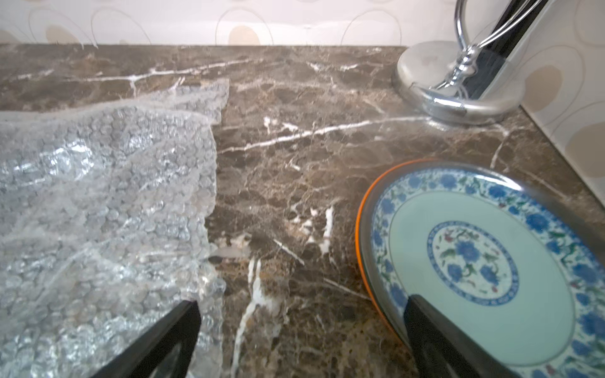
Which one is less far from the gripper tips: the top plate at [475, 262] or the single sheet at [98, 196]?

the top plate

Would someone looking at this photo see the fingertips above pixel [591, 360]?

yes

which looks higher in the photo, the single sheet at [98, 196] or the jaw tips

the single sheet at [98, 196]

